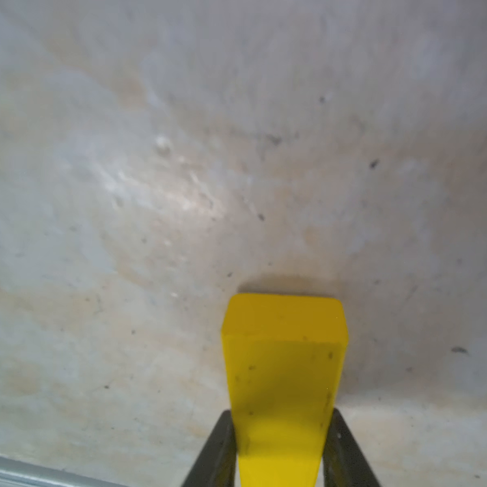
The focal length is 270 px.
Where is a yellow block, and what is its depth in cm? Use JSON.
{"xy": [285, 339], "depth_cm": 6.1}
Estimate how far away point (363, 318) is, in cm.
7.3
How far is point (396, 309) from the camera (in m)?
0.07
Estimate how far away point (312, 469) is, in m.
0.09
